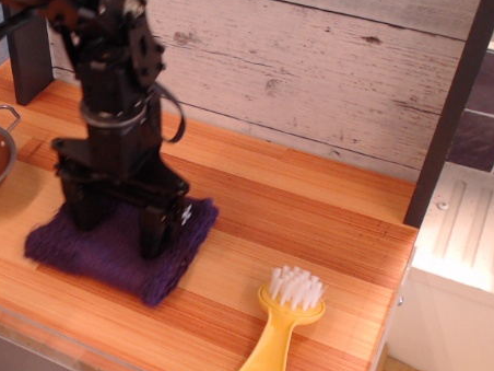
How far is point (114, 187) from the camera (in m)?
0.444
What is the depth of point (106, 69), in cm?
37.3
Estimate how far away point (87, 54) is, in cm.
38.0
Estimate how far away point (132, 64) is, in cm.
36.8
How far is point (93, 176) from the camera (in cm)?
45.2
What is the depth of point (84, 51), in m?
0.382
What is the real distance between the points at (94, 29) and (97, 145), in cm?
9.4
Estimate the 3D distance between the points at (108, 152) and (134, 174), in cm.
2.3
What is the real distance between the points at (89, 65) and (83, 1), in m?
0.065
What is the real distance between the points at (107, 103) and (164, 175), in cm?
6.1
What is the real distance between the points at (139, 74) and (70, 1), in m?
0.079
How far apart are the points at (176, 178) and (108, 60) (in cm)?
8.7
